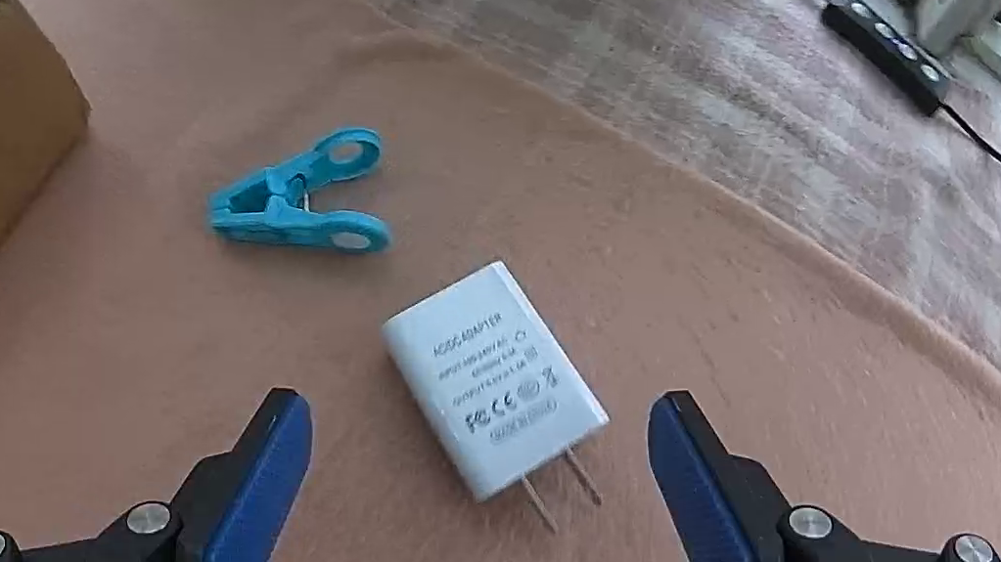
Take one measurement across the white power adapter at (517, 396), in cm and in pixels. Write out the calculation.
Physical size ≈ 3.4 cm
Opposite edges: (442, 443), (570, 363)
Size in pixels = √((570 − 442)² + (443 − 363)²) = 151 px
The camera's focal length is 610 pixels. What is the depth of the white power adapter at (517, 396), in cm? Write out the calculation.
Distance from the camera = focal length × physical size / size in pixels = 610 × 3.4 / 151 = 13.7 cm
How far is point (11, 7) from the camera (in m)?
0.122
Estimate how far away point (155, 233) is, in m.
0.165
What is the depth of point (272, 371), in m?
0.151
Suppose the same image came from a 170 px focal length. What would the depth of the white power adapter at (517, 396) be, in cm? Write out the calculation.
Distance from the camera = focal length × physical size / size in pixels = 170 × 3.4 / 151 = 3.8 cm
